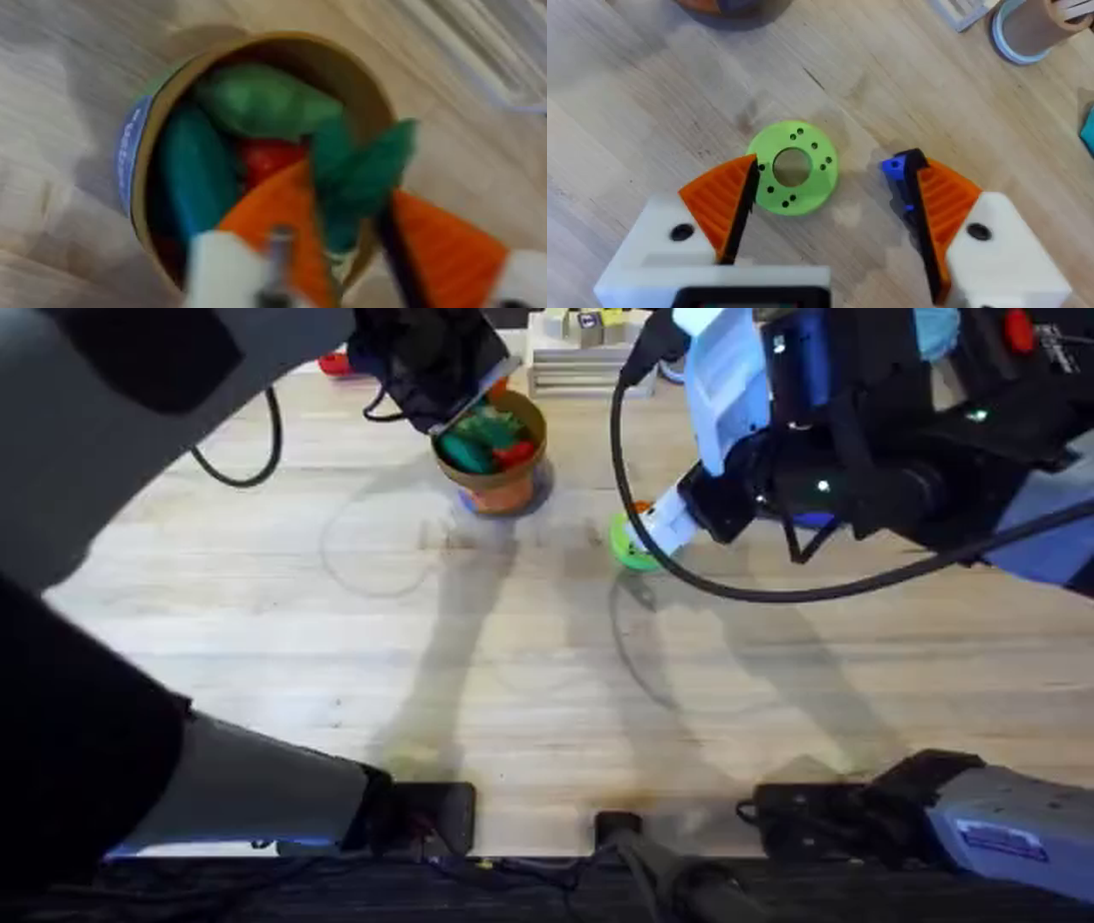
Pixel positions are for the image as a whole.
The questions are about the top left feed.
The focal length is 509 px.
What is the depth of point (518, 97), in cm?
39.9
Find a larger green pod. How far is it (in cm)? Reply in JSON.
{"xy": [265, 100], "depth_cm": 23.8}
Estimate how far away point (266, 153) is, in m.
0.27
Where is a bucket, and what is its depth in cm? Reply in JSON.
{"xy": [139, 158], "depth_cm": 20.5}
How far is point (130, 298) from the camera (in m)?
0.32
